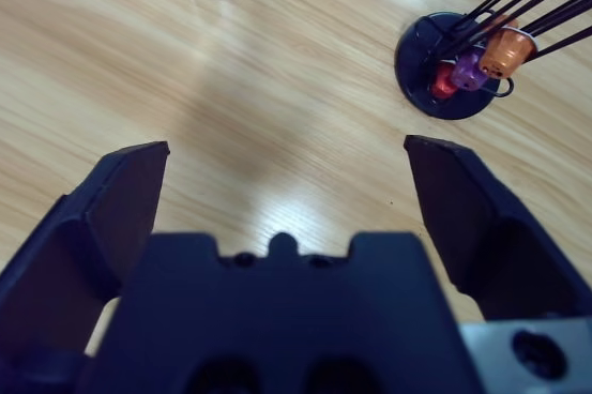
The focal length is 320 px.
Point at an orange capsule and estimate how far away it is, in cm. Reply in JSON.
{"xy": [512, 46], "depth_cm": 22.1}
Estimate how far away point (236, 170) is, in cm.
30.1
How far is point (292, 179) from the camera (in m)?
0.31
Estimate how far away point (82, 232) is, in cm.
7.1
